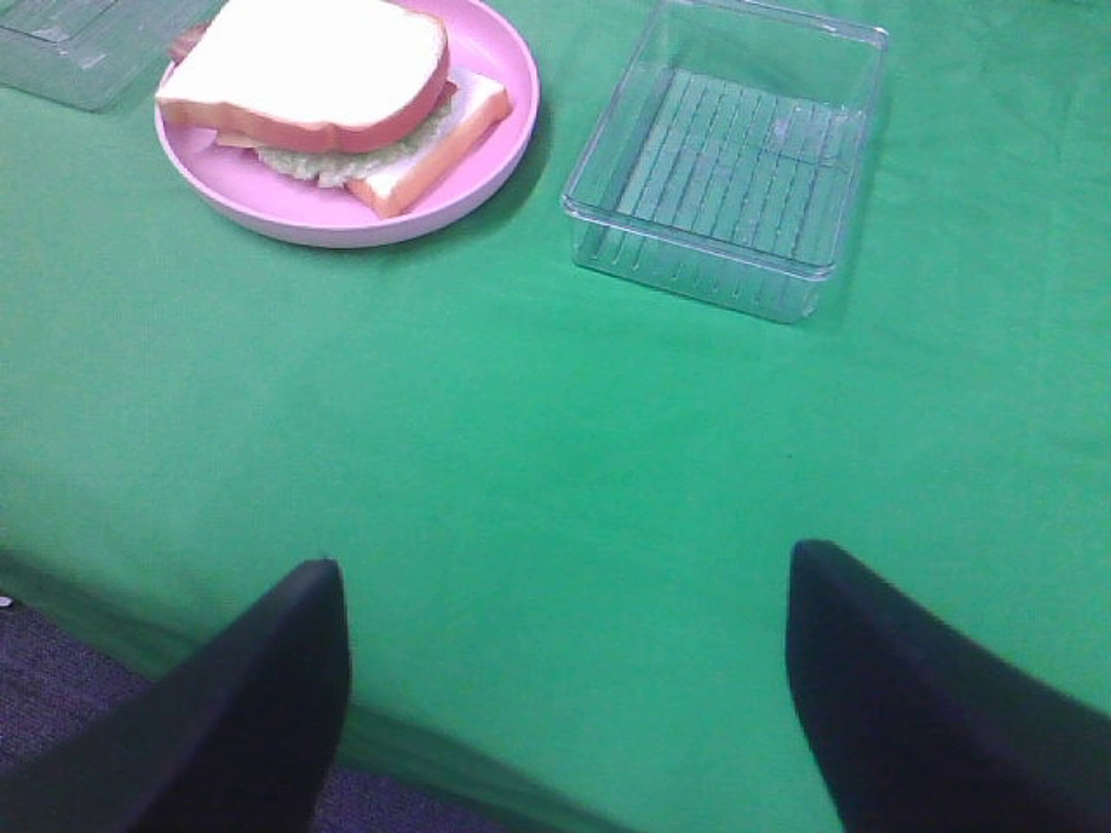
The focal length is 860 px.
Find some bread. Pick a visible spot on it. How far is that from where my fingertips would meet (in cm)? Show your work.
Where the fingertips would meet: pixel (557, 609), depth ≈ 12.0 cm
Bread: pixel (318, 77), depth ≈ 45.2 cm
Forward = object depth − fingertip depth = 45.2 − 12.0 = 33.2 cm
Right of the fingertips ≈ -12.3 cm
Down from the fingertips ≈ -19.0 cm
Distance = √(forward² + right² + down²) = √(33.2² + (-12.3)² + (-19.0)²) = 40.2 cm
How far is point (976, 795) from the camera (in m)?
0.07
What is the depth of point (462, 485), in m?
0.38
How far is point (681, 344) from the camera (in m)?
0.42
